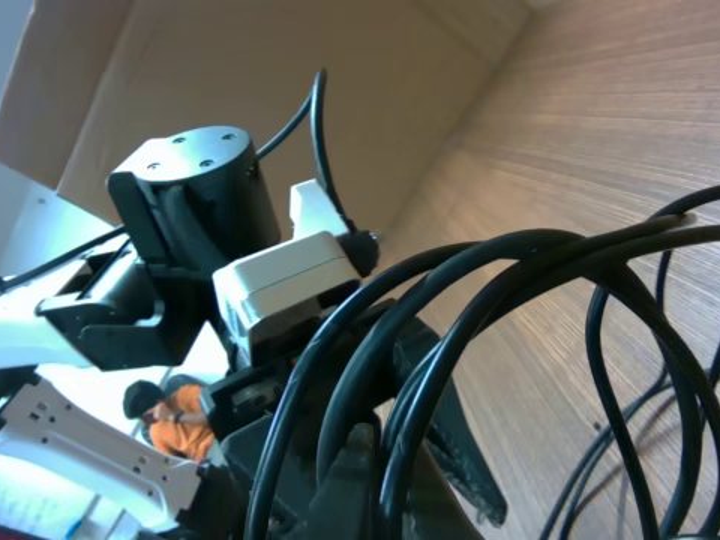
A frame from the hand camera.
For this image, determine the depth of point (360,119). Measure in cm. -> 91.3 centimeters.
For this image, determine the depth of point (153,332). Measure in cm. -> 27.4 centimeters.
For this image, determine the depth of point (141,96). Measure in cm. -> 84.9 centimeters.
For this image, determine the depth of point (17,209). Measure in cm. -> 139.9 centimeters.
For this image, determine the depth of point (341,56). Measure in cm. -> 86.3 centimeters.
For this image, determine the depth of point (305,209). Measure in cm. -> 18.7 centimeters.
